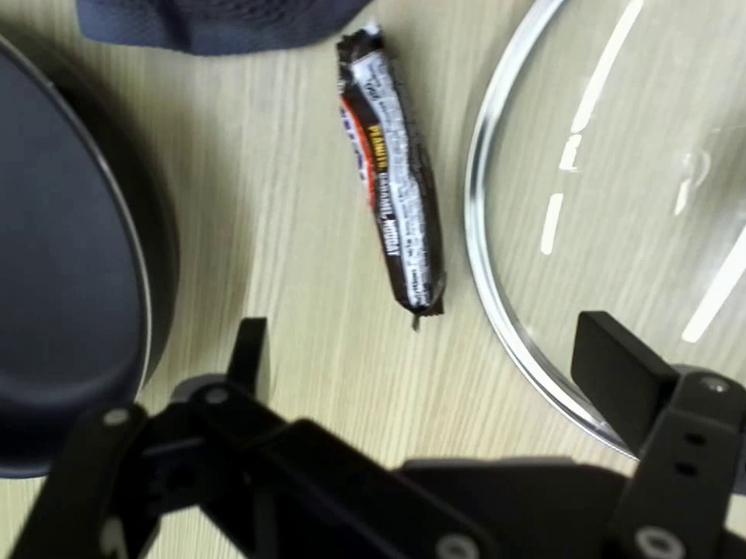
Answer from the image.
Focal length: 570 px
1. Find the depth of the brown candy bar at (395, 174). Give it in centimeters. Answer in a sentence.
From where the picture was taken, the brown candy bar at (395, 174) is about 25.3 cm away.
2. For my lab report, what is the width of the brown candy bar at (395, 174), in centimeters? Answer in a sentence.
The width across the brown candy bar at (395, 174) works out to 3.2 cm.
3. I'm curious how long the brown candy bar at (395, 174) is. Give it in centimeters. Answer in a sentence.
The span of the brown candy bar at (395, 174) along its longest direction is 13.5 cm.
